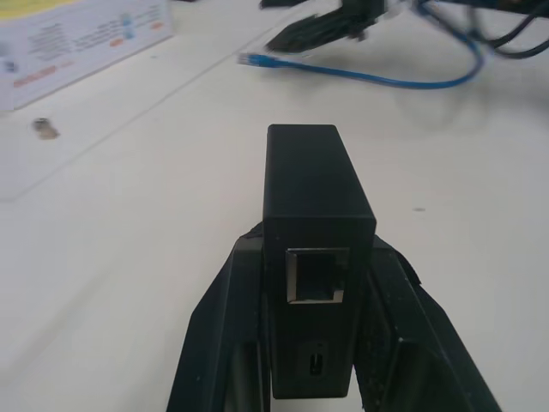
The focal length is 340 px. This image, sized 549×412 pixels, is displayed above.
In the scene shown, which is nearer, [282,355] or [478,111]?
[282,355]

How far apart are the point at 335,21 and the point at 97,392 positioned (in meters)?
0.317

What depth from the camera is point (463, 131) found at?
0.900 feet

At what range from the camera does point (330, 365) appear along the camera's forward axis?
76 millimetres

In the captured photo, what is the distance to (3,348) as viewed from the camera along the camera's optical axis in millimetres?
145

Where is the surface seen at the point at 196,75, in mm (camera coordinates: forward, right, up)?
(321, -74, 126)

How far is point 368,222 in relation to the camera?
6.3 cm

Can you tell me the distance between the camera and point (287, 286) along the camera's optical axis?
0.219ft

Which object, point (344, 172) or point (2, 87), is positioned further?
point (2, 87)

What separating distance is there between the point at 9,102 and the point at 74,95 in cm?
4.6

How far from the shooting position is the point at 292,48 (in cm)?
31.0

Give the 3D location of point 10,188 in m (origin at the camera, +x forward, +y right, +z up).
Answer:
(0.213, -0.168, 0.012)

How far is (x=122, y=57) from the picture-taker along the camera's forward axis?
1.099 feet

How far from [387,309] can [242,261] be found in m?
0.031

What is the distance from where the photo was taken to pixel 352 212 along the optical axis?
63mm

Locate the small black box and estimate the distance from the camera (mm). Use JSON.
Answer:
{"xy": [316, 215], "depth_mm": 62}

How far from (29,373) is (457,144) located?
0.298 m

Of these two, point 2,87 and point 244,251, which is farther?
point 2,87
